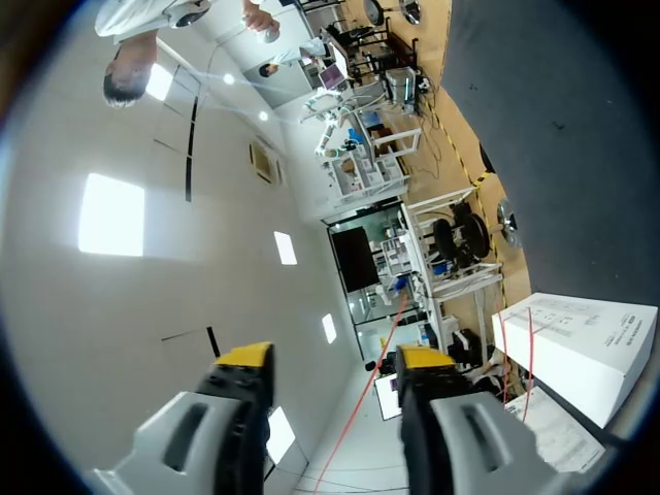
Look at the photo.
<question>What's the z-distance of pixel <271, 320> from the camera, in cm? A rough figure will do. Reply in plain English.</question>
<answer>Relative to the camera, pixel <271, 320> sits at a depth of 272 centimetres.</answer>
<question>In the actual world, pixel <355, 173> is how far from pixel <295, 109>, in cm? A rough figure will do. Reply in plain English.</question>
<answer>Measured in 3D, the distance from pixel <355, 173> to pixel <295, 109> is 263 centimetres.</answer>
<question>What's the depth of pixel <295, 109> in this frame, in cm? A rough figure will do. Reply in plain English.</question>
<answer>Pixel <295, 109> lies at roughly 488 centimetres from the camera.</answer>
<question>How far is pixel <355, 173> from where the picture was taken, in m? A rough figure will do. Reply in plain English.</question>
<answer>From where the picture was taken, pixel <355, 173> is about 4.50 metres away.</answer>
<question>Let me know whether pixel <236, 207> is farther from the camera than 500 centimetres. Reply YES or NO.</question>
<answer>NO</answer>
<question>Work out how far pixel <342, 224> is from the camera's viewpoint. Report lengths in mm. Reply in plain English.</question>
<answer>Measured from the camera, pixel <342, 224> is 6237 millimetres away.</answer>
